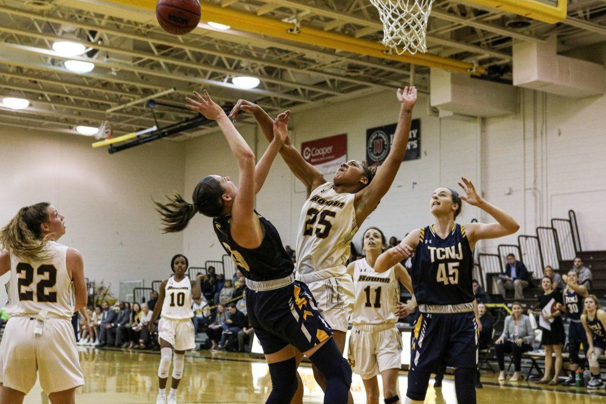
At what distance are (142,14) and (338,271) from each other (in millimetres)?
11350

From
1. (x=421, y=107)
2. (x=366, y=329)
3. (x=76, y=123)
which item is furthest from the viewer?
(x=76, y=123)

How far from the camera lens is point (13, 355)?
4.49 meters

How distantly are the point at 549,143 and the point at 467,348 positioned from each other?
45.4 feet

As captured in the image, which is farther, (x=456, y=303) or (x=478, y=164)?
(x=478, y=164)

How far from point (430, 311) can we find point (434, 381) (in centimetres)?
788

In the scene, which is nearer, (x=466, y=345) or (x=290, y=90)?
(x=466, y=345)

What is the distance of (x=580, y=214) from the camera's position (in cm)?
1741

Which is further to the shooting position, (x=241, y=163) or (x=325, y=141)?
(x=325, y=141)

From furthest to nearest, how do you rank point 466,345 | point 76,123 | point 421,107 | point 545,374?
1. point 76,123
2. point 421,107
3. point 545,374
4. point 466,345

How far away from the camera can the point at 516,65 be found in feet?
54.4

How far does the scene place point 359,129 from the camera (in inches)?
893

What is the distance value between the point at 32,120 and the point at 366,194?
22.6m

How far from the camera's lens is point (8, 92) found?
78.1 feet

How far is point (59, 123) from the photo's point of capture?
26.5 meters

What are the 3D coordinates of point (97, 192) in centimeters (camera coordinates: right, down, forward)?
(-766, -36, 2827)

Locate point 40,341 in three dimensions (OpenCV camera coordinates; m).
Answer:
(-1.57, 0.84, 4.52)

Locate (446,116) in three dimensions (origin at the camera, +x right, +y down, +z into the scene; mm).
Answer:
(3649, -2164, 19267)

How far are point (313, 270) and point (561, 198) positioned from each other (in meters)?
14.0

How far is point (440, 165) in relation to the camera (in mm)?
20485

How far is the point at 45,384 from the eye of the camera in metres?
4.49

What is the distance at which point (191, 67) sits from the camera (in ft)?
67.7

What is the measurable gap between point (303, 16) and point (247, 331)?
331 inches
